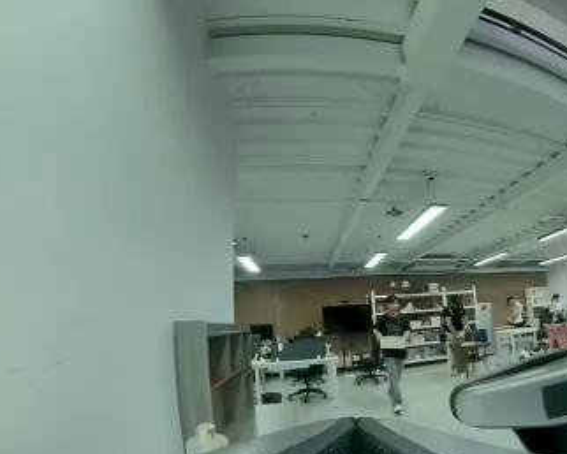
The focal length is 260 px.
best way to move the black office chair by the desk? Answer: Roll it slowly by the backrest
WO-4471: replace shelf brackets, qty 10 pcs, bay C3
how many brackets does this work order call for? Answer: The work order calls for 10 pcs.
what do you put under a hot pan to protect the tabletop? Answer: A trivet
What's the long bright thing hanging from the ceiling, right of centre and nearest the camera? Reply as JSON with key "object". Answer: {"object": "ceiling light"}
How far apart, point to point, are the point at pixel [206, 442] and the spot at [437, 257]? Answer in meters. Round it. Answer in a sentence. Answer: Between the point at pixel [206, 442] and the spot at [437, 257], the distance is 5.2 m.
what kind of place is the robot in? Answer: It's an indoor open-plan office or workshop space.
